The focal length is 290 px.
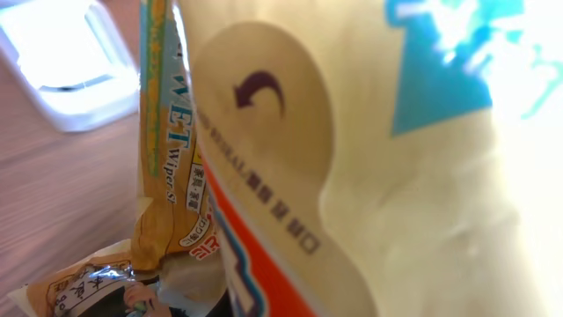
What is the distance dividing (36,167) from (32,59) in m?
0.14

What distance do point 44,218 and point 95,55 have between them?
0.20m

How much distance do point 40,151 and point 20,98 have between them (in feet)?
0.23

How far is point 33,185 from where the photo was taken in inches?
13.14

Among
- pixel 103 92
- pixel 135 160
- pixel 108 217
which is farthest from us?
pixel 135 160

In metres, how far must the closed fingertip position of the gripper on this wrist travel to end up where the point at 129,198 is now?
0.35

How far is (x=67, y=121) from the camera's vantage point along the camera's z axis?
359 mm

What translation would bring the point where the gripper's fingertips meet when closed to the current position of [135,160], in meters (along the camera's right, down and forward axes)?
(-0.198, -0.032, 0.291)

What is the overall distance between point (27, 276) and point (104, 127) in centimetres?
18.9

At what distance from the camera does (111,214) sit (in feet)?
1.18

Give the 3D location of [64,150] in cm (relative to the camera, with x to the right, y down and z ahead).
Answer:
(-27.3, -1.2, 35.4)

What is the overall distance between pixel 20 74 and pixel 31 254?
21.8 cm

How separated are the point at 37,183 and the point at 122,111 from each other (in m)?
0.13

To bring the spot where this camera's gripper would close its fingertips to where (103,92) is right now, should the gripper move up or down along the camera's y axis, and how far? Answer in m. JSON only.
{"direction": "up", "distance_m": 0.111}

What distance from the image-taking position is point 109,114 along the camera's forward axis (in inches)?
13.35

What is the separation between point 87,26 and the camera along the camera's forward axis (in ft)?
1.05

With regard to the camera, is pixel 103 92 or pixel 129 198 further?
pixel 129 198

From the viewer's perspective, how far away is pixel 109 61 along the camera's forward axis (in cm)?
32.6

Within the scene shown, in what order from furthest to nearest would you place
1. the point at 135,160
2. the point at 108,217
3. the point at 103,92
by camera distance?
the point at 135,160, the point at 108,217, the point at 103,92

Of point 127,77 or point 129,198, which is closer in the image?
point 127,77

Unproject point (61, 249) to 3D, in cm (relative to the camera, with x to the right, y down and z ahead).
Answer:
(-26.1, 10.6, 33.2)

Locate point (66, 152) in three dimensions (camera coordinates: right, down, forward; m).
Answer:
(-0.270, -0.008, 0.354)

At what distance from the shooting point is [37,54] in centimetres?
35.7

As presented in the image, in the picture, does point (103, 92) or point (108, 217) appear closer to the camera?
point (103, 92)

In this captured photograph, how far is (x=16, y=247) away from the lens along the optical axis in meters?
0.32

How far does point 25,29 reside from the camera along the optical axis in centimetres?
35.8
